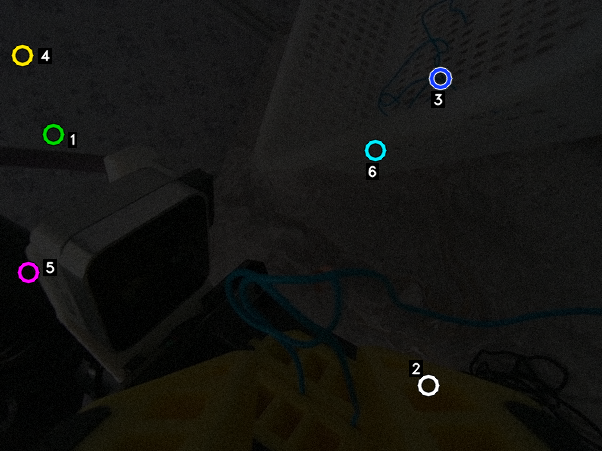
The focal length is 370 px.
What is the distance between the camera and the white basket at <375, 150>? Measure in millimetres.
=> 187
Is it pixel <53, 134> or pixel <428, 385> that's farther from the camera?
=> pixel <53, 134>
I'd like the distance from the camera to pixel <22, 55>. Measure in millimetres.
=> 577
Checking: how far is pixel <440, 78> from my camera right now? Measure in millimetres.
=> 294
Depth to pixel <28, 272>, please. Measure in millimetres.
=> 153
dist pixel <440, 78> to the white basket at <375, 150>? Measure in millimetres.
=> 153
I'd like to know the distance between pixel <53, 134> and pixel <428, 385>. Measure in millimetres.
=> 718
